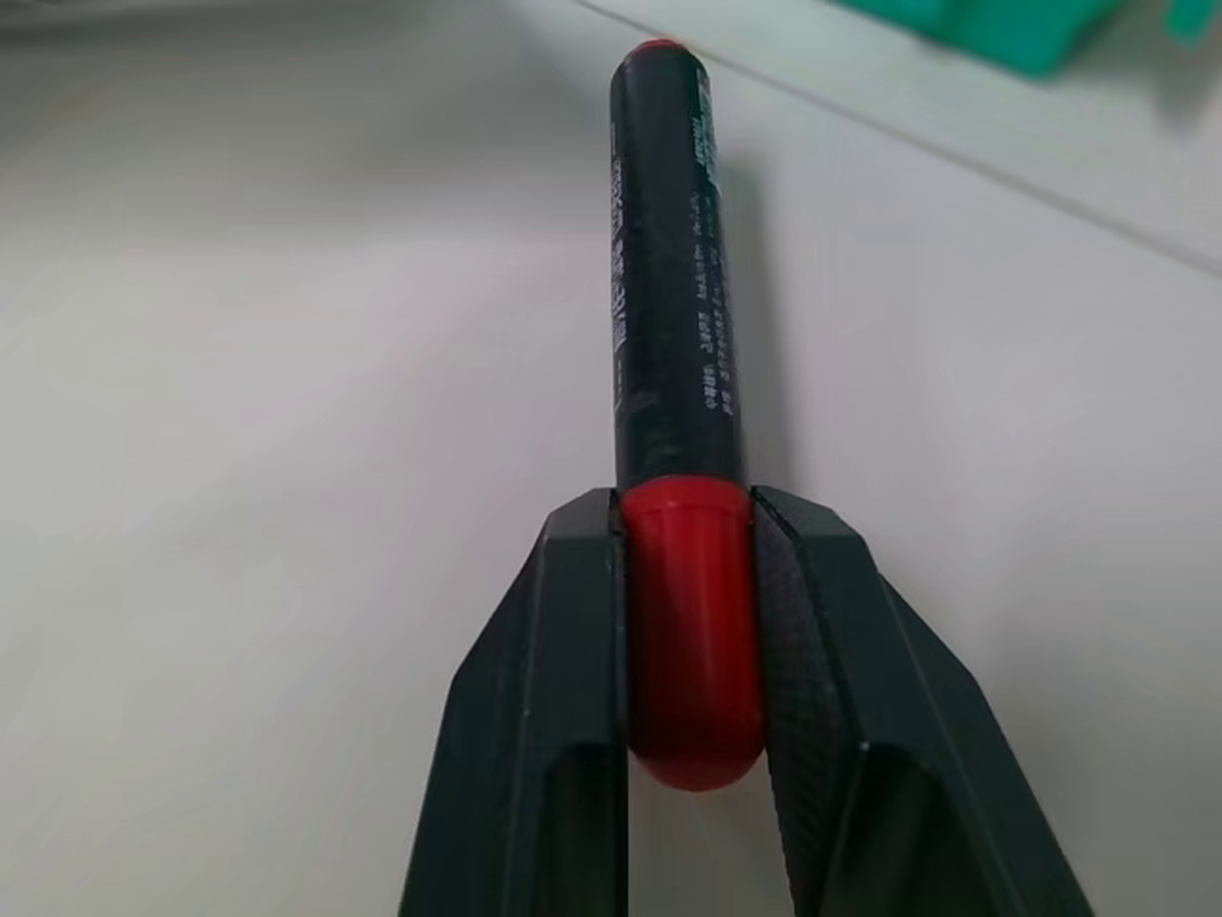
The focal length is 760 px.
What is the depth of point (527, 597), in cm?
7.1
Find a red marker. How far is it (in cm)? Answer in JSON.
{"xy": [694, 640], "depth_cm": 7.8}
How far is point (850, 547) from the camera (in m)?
0.074
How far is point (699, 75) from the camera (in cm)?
13.7
